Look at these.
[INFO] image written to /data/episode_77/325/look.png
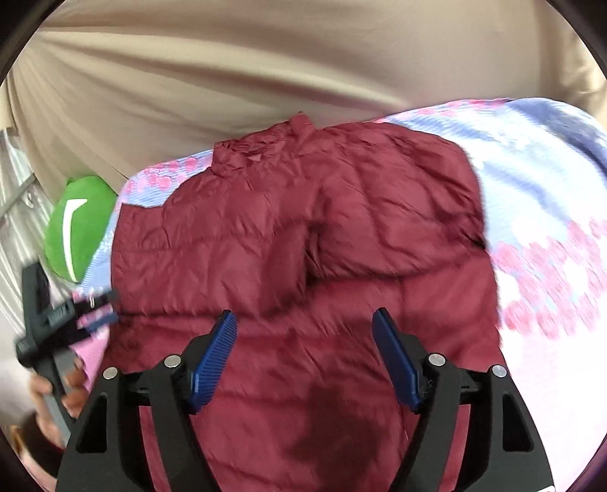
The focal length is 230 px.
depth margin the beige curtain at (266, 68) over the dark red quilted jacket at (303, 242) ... 7 cm.
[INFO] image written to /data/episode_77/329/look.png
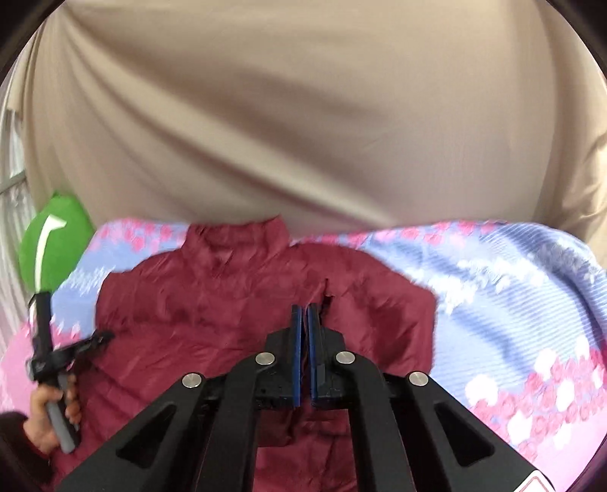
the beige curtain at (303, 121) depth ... 27 cm.
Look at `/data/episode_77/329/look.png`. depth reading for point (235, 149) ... 31 cm.
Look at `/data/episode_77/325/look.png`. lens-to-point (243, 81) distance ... 30 cm.
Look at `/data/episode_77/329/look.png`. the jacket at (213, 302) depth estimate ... 27 cm.
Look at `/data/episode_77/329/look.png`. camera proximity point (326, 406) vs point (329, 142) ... Point (326, 406).
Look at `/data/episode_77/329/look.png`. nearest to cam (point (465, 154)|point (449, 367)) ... Point (449, 367).
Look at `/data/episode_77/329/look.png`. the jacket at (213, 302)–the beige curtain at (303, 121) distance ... 26 cm.
